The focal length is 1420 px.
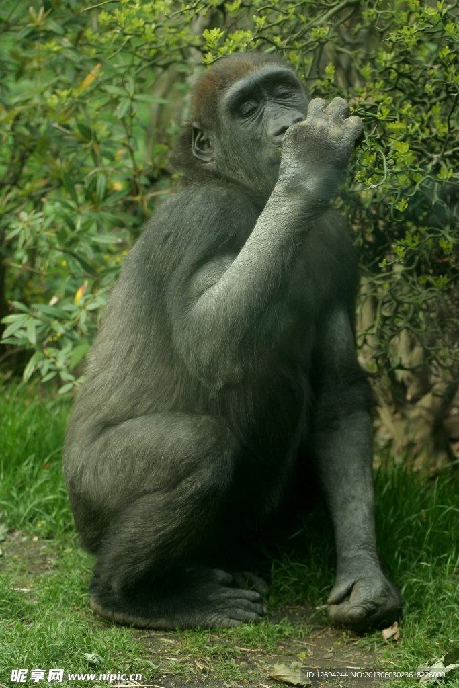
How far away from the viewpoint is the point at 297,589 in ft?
24.7

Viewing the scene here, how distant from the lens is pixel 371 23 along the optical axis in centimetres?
841

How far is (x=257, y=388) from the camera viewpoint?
6.89m

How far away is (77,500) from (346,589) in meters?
1.52

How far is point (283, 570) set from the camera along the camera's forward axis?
7.77 metres

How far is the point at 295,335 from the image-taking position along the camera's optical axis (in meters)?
7.15

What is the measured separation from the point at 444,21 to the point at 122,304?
222cm

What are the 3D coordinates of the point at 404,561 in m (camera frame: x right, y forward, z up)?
(0.93, 7.58, -1.16)

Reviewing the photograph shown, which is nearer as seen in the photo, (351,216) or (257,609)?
(257,609)

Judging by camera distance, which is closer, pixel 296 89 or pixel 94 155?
pixel 296 89

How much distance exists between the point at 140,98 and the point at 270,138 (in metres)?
3.33

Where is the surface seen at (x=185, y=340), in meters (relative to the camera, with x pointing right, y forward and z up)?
(-0.20, 6.47, 0.02)

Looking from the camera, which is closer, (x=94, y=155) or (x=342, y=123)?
(x=342, y=123)

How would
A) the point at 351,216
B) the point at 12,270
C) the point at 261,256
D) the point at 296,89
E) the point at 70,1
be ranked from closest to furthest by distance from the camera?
the point at 261,256, the point at 296,89, the point at 351,216, the point at 70,1, the point at 12,270

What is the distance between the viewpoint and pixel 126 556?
6.61m

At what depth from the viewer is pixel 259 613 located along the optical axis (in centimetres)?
702

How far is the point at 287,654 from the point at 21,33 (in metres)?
5.75

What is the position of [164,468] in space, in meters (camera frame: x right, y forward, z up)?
(-0.30, 6.57, -0.58)

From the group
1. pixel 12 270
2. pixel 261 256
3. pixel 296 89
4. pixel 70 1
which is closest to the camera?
pixel 261 256

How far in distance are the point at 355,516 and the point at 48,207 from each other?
16.1 ft

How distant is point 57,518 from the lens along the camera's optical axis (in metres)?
8.74

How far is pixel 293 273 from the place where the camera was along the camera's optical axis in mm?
6883

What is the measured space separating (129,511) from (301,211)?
170 centimetres
